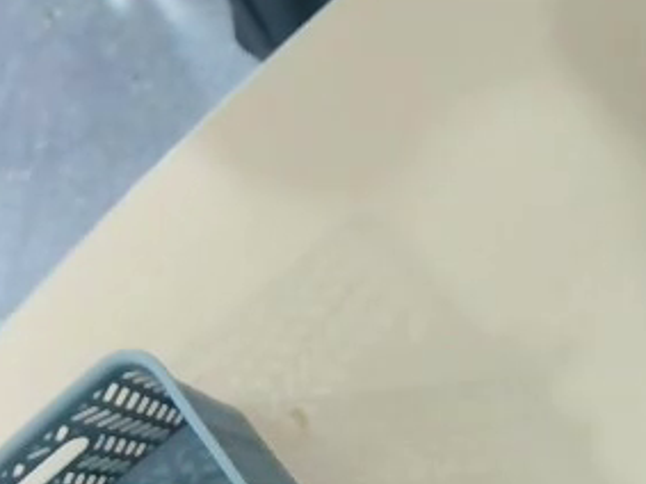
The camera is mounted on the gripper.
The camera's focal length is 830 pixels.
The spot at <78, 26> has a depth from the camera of 6 ft.
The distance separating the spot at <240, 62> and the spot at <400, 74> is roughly 4 ft.
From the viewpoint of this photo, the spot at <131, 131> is 5 ft away.
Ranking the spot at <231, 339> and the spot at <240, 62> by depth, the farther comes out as the spot at <240, 62>.
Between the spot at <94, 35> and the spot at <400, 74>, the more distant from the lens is the spot at <94, 35>.
